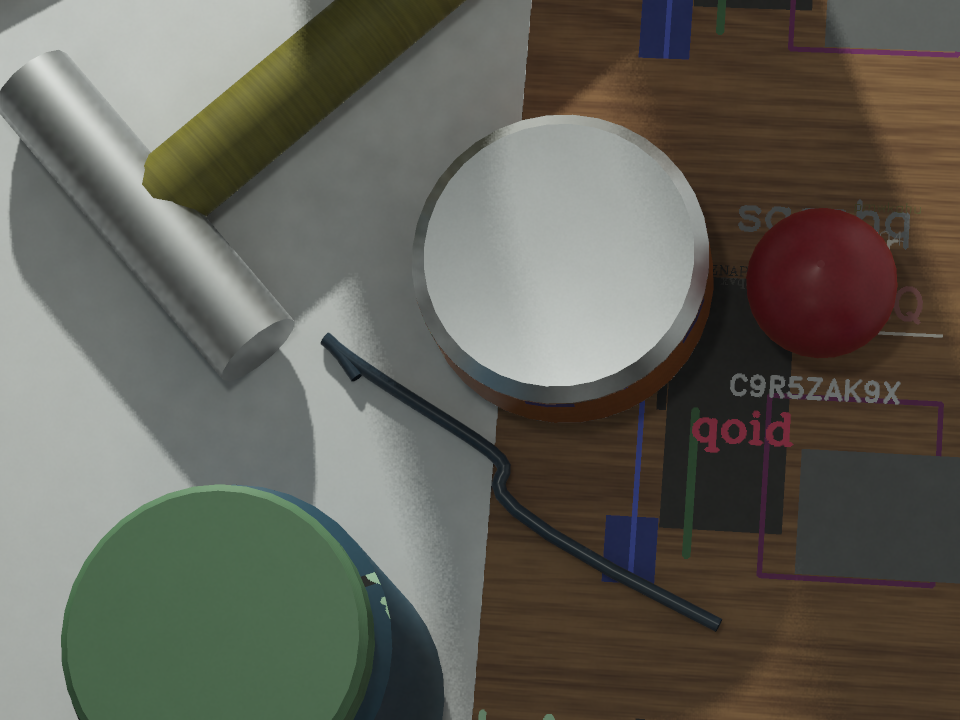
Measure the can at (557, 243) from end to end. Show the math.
Real span: about 8.8 cm
Opposite edges: (533, 118), (591, 420)
Span in pixels = sqrt((591 - 533)^2 + (420 - 118)^2) = 308 px
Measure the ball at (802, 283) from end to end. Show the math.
Real span: about 4.2 cm
Opposite edges: (746, 283), (896, 283)
Span in pixels = 896 - 746 = 150 px
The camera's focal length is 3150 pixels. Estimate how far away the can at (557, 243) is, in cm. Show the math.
Depth = focal length * real span / span in pixels = 3150 * 8.8 / 308 = 90.0 cm
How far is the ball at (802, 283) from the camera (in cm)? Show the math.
Depth = focal length * real span / span in pixels = 3150 * 4.2 / 150 = 88.2 cm
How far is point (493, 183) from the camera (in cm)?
89.8
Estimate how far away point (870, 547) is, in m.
0.90
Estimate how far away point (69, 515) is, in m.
0.93
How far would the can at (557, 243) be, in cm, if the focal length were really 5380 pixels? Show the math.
Depth = focal length * real span / span in pixels = 5380 * 8.8 / 308 = 153.7 cm
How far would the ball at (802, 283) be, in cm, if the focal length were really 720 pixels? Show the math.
Depth = focal length * real span / span in pixels = 720 * 4.2 / 150 = 20.2 cm
